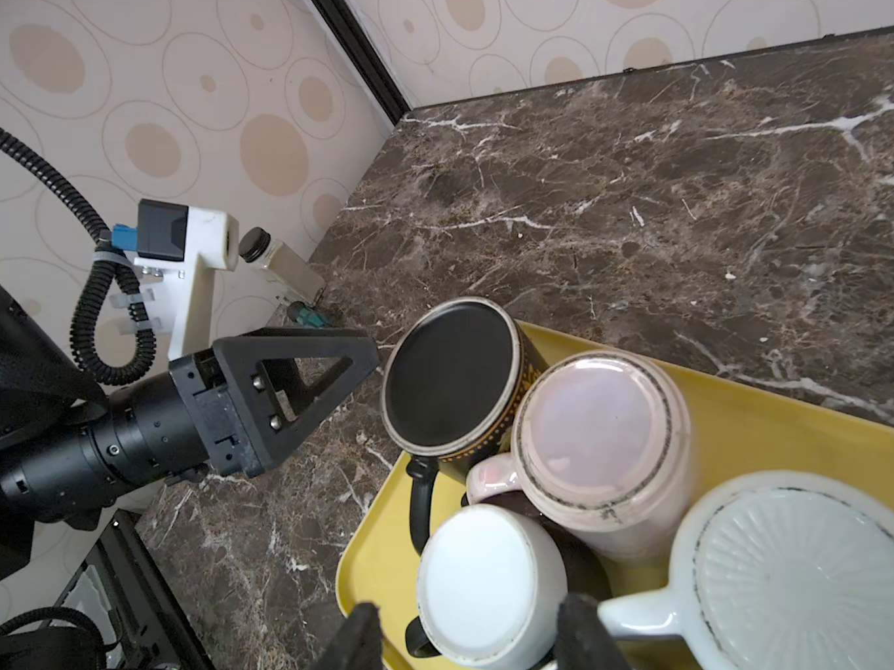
**Which side of the black mug at (464,364) needs a block so the white mug at (599,462) can't slide sideways into it, right or left, from the camera's view?**
Right.

**If the image were flipped so that up becomes down, which side of the black mug at (464,364) would the white mug at (599,462) be on, right or left?**
Right.

